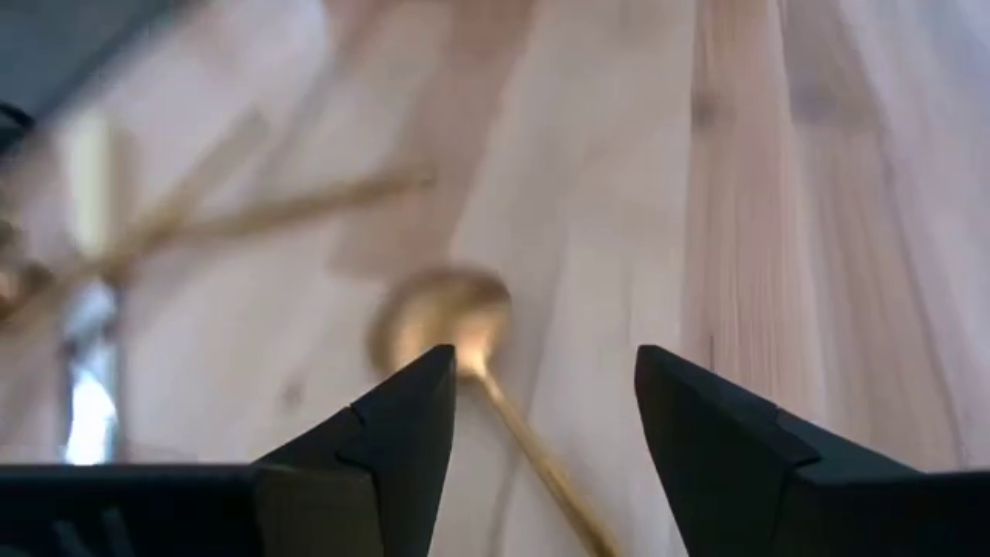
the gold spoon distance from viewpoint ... 7.2 inches
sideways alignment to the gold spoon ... 1.2 inches to the left
